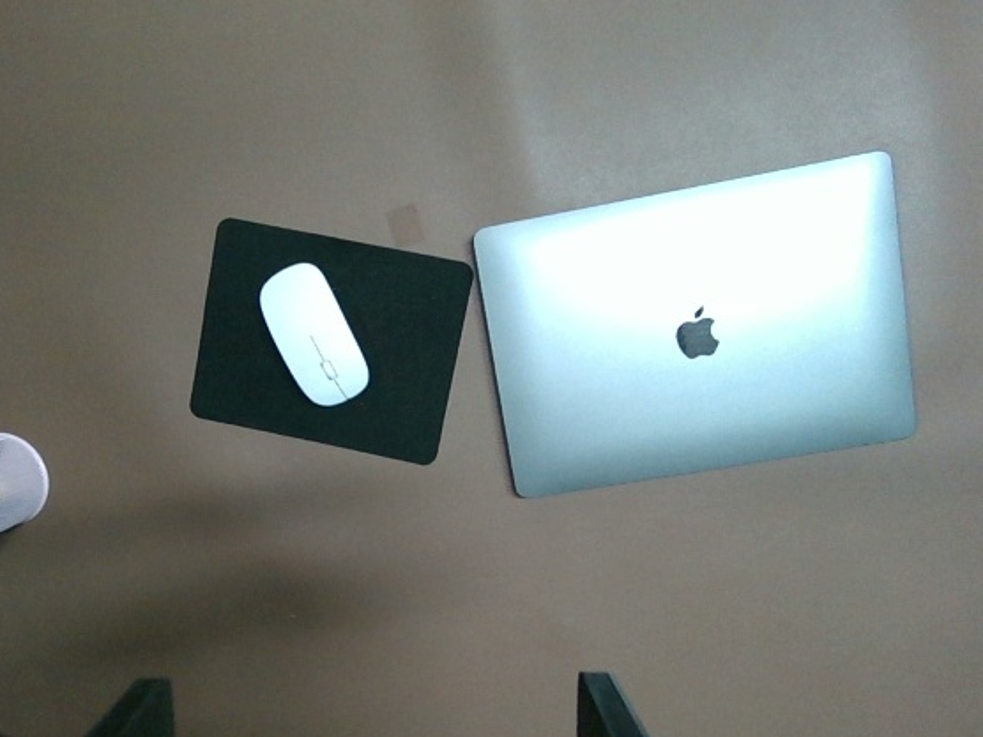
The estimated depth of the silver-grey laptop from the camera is 51 cm.
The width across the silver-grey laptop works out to 21 cm.
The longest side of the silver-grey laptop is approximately 30 cm.
